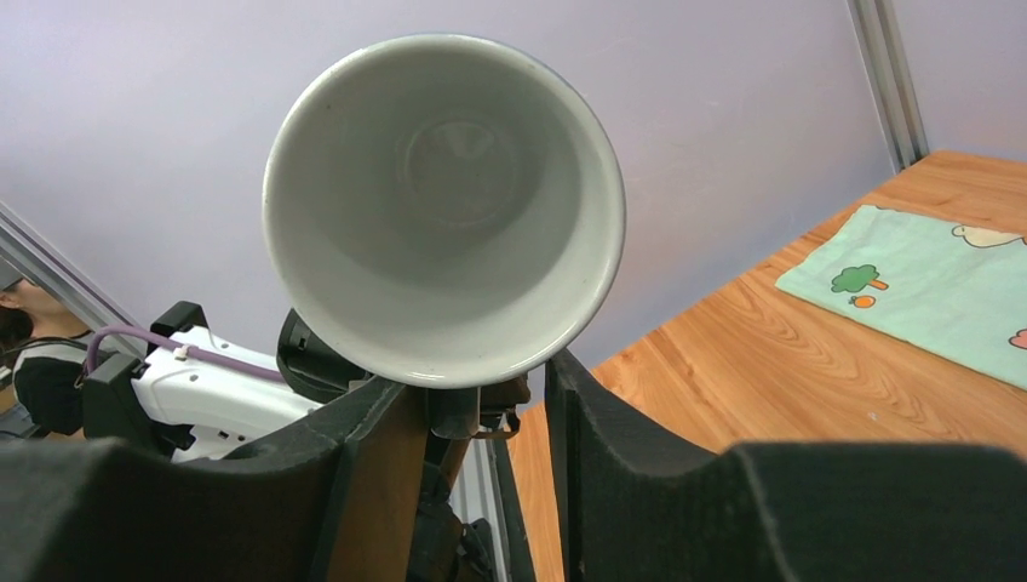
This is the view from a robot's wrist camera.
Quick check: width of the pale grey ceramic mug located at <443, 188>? 0.067 m.
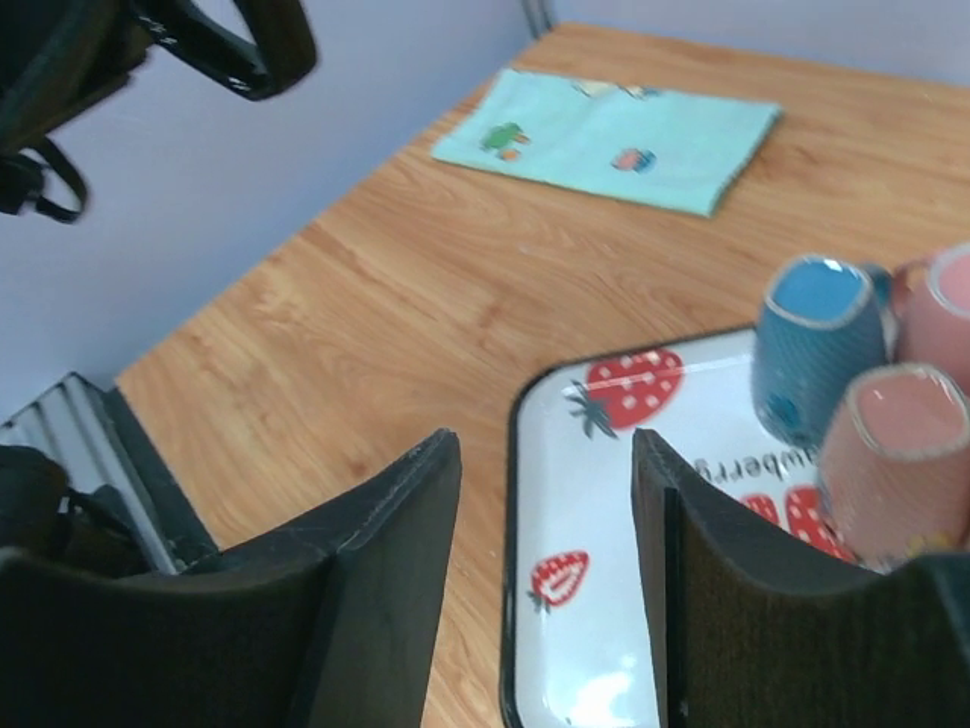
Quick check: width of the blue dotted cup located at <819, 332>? 0.070 m.
